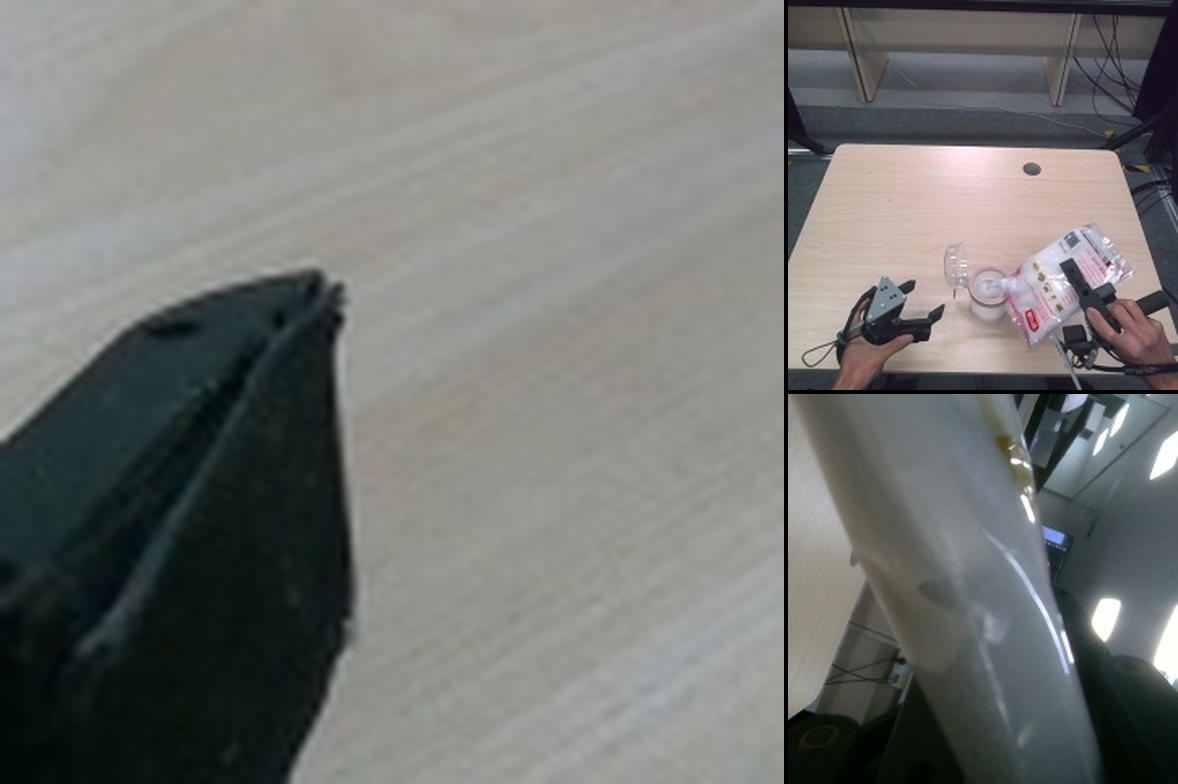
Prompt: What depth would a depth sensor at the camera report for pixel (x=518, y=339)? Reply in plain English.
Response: About 7.9 in from the camera.

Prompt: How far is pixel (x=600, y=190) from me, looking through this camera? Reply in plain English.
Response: That's 8.5 in.

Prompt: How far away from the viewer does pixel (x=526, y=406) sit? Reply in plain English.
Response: Its depth is about 7.6 in.

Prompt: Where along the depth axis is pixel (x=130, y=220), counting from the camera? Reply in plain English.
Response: It's 8.7 in away.

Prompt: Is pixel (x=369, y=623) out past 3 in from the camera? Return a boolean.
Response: true

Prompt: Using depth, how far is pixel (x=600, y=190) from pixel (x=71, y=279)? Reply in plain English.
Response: ~2.6 in

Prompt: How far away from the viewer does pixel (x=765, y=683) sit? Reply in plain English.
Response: Looks like 6.6 in.

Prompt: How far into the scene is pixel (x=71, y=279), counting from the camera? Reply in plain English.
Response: 8.4 in or so.

